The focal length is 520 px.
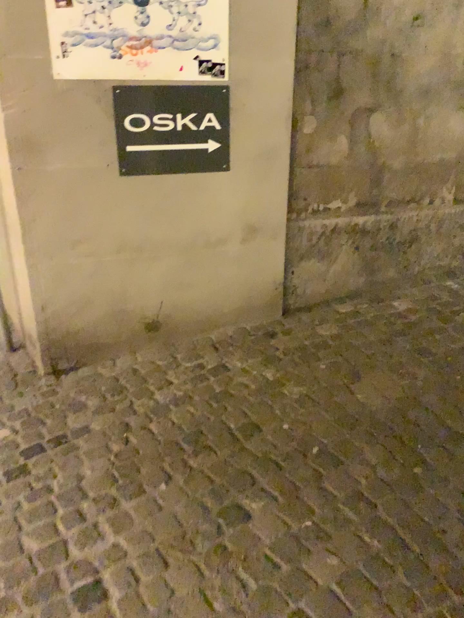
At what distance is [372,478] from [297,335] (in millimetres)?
1150

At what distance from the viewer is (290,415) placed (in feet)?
7.31

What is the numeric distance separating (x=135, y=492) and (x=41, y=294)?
1.19 meters

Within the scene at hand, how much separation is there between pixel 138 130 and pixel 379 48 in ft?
4.56

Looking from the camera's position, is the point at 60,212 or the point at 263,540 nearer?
the point at 263,540

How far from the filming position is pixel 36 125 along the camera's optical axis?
7.47ft

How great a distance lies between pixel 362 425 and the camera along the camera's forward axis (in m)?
2.12

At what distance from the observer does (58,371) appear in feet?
9.05

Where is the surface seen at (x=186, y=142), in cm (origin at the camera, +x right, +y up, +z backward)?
(-22, 78, -252)

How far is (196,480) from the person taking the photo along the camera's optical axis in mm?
1881

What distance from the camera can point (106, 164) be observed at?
2.44 meters

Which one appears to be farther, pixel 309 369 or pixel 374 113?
pixel 374 113

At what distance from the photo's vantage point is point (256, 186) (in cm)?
272

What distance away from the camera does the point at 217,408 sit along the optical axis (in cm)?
231

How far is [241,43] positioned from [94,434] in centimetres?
191

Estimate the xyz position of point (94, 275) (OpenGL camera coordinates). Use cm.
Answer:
(-70, 14, -262)

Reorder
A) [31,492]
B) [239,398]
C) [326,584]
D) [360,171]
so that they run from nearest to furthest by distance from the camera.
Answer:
[326,584] < [31,492] < [239,398] < [360,171]

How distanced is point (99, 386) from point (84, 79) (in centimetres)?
143

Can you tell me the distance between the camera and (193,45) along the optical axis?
2.37m

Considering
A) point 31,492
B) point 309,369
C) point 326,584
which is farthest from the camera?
point 309,369

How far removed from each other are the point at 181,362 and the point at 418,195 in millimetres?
1769

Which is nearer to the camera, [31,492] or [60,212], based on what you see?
[31,492]

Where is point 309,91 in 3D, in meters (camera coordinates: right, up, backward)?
(0.41, 1.11, -2.72)
